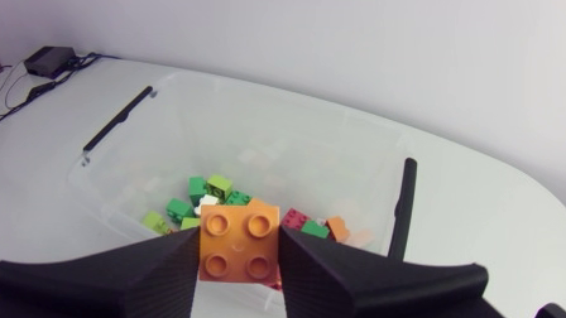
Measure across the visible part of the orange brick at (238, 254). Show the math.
Physical size ≈ 2.9 cm
Opposite edges: (237, 282), (240, 206)
Apparent size = √((240 − 237)² + (282 − 206)²) = 76 px
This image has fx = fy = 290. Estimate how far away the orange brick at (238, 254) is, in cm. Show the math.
Distance = focal length × physical size / apparent size = 290 × 2.9 / 76 = 11.1 cm
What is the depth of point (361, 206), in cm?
30.7
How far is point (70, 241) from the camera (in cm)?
38.1
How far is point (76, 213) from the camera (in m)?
0.415
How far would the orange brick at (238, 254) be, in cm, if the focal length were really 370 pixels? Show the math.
Distance = focal length × physical size / apparent size = 370 × 2.9 / 76 = 14.1 cm
